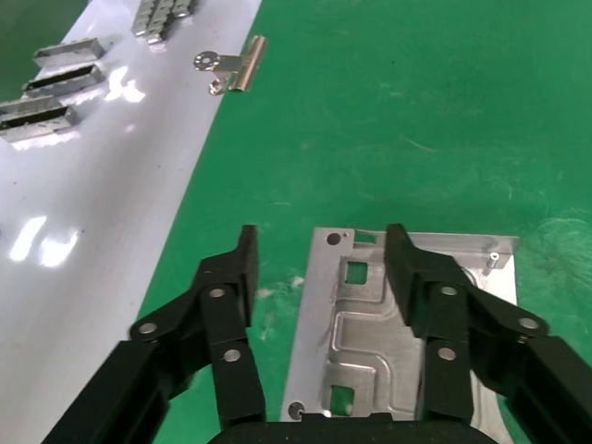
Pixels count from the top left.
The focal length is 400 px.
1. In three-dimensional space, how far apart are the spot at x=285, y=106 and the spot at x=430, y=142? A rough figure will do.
5 in.
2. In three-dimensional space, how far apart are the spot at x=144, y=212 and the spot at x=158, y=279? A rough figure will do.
9 in.
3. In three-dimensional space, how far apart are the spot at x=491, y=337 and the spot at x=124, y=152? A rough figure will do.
21 in.
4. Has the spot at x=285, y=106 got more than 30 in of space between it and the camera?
No.
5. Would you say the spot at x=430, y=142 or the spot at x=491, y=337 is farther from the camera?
The spot at x=430, y=142.
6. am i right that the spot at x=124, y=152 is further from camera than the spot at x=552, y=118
Yes.
